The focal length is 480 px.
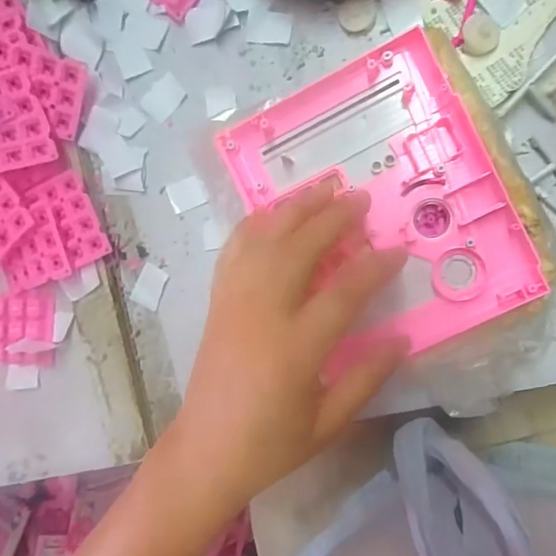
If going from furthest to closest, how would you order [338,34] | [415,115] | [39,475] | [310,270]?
1. [39,475]
2. [338,34]
3. [415,115]
4. [310,270]

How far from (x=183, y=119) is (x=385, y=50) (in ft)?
0.474

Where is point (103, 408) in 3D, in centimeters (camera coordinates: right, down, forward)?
(-11.9, 9.0, 34.9)

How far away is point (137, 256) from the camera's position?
0.348m

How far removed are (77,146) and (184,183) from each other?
76 mm

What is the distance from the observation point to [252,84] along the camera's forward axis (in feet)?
1.037

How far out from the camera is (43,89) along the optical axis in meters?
0.319

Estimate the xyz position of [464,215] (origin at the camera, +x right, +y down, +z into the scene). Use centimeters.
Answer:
(10.8, -3.6, 26.5)

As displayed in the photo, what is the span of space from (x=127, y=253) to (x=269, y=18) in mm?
186

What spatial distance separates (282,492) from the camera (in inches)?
15.77

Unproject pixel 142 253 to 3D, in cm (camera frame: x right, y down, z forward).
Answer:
(-9.3, -1.8, 34.6)

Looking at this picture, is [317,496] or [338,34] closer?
[338,34]

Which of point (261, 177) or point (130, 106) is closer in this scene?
point (261, 177)

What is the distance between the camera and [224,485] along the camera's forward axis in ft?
0.745

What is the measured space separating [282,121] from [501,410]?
0.872 feet

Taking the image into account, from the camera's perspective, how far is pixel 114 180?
13.31 inches

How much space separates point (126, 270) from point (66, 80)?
0.422ft

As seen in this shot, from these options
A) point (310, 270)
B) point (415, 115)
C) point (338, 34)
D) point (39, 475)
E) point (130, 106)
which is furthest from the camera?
point (39, 475)

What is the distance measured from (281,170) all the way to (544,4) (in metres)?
0.189

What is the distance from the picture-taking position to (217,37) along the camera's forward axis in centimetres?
31.7

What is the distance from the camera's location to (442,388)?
0.274 metres

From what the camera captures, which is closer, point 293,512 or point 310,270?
point 310,270

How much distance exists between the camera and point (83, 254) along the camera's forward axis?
1.097ft
